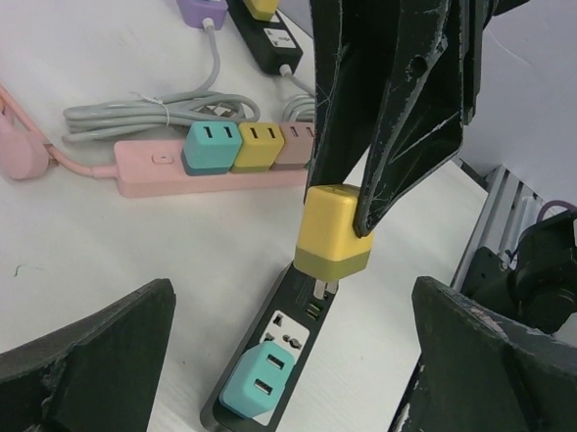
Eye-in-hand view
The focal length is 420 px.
Q: Were both items moved onto the same ray from the camera without changing their distances, which would be the occluded one, the yellow plug at pixel (330, 251) or the adapter at pixel (287, 322)?
A: the adapter
Q: If a printer prints this photo starting from its bottom edge, which of the yellow plug at pixel (330, 251) or the teal plug at pixel (256, 384) gets printed first?
A: the teal plug
Q: If the lens is focused on the yellow plug at pixel (330, 251), should I tell the photographer to turn the focus nearer or farther to sharpen the adapter at pixel (287, 322)?
A: farther
